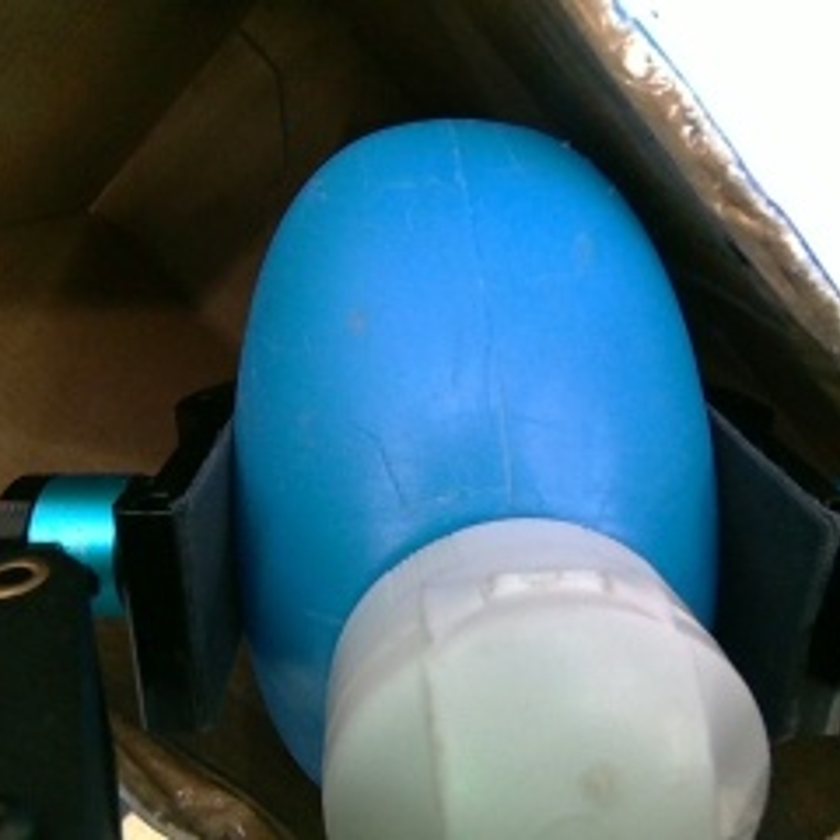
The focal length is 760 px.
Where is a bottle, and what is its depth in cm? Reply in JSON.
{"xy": [474, 456], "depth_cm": 7.8}
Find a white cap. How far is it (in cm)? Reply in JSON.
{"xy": [544, 715], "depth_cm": 5.5}
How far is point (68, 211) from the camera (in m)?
0.208
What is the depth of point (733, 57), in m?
0.219
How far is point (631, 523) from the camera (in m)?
0.080
